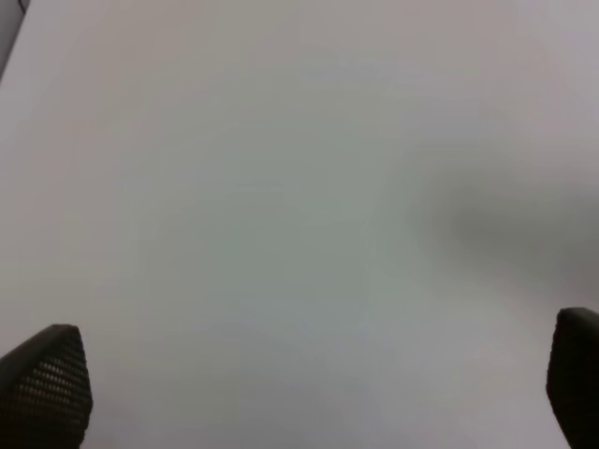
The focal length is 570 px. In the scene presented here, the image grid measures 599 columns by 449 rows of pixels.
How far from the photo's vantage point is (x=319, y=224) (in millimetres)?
447

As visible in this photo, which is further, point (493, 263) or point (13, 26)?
point (13, 26)

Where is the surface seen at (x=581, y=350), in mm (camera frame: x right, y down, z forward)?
(52, 23, 107)

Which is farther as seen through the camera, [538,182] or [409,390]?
[538,182]

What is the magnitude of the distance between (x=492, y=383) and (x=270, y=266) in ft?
0.57

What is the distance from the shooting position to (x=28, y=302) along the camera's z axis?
16.18 inches

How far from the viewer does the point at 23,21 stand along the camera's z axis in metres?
0.57

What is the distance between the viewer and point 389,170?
475 millimetres

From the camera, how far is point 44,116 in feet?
1.66

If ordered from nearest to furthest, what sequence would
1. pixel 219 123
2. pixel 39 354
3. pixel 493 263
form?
pixel 39 354 < pixel 493 263 < pixel 219 123

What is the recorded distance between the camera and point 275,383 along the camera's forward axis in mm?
380

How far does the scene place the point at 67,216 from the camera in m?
0.45

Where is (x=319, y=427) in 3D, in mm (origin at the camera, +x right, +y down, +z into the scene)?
(11, 129, 366)

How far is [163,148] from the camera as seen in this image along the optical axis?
1.602 ft

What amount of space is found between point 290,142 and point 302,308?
0.15 meters

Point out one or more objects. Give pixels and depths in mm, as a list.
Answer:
- counter (281, 187): 466 mm

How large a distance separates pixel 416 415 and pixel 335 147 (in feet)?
0.75

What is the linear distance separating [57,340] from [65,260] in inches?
13.70
